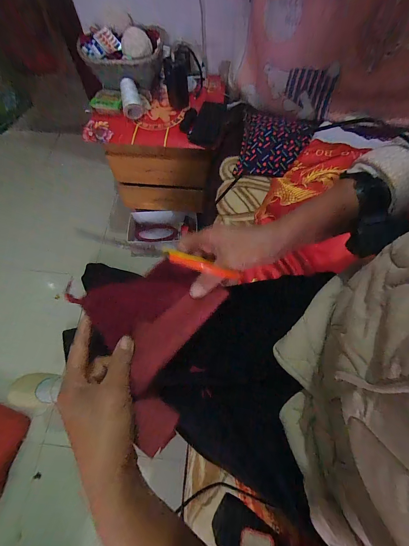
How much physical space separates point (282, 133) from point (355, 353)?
648mm

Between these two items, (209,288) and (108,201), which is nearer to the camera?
(209,288)

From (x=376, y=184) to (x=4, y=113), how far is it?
187.4cm

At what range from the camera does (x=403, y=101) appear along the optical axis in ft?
2.42

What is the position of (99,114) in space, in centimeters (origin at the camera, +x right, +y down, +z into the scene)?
(-33.5, -50.6, 82.1)

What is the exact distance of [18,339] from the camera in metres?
1.06

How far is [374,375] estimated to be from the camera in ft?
0.53

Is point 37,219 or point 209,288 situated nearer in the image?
point 209,288

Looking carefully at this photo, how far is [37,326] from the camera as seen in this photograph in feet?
3.59

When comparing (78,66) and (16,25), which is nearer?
(78,66)

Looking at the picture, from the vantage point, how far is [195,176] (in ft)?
2.99

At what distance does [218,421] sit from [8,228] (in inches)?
62.80

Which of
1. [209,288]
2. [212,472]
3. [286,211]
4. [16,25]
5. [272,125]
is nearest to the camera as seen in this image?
[209,288]

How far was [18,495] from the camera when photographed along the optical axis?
75.1 cm

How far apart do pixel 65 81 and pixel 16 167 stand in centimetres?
58.5

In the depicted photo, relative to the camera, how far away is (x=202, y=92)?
0.86m

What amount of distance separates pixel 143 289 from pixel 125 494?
0.20 m

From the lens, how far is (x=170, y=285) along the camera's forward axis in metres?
0.33

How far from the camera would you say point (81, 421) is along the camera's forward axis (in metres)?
0.22

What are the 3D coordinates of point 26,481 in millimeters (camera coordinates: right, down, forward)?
(-532, 624, 770)

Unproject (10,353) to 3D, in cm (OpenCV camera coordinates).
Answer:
(-77.4, 32.1, 102.7)

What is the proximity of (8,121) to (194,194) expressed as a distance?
4.177 ft

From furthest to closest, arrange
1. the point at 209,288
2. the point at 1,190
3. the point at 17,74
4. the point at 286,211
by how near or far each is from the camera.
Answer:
1. the point at 1,190
2. the point at 17,74
3. the point at 286,211
4. the point at 209,288
